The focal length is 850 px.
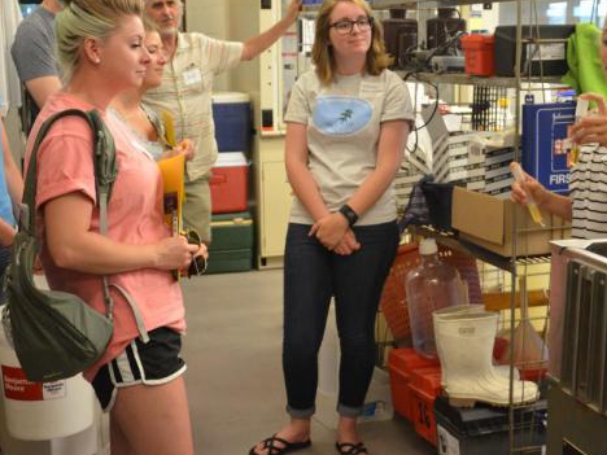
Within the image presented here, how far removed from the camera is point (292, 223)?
293 cm

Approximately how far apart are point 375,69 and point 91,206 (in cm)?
146

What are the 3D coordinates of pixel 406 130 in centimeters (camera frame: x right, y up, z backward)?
(35, 33, -285)

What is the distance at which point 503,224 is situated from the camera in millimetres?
2596

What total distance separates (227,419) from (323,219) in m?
1.07

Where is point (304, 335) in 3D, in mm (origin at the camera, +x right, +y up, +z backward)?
(3, -365, -2906)

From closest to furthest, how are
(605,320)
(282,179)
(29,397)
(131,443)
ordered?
(605,320) → (131,443) → (29,397) → (282,179)

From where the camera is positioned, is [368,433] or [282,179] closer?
[368,433]

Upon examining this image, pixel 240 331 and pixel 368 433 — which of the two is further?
pixel 240 331

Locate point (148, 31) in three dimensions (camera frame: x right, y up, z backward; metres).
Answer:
(-0.43, 0.54, -2.34)

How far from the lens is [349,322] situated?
292 centimetres

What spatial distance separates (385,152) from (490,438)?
98 centimetres

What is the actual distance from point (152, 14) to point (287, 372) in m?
1.44

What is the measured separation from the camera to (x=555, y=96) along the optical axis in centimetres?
308

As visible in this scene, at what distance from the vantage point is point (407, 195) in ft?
10.5

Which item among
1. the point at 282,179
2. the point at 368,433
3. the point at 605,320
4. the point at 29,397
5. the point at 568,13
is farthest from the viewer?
the point at 282,179

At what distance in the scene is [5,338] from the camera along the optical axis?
2580 millimetres

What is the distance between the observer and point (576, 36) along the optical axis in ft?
8.10

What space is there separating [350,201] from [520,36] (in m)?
0.75

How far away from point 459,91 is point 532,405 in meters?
2.50

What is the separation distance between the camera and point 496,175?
2718 millimetres

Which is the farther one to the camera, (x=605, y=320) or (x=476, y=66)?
(x=476, y=66)

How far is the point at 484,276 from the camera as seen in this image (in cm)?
367
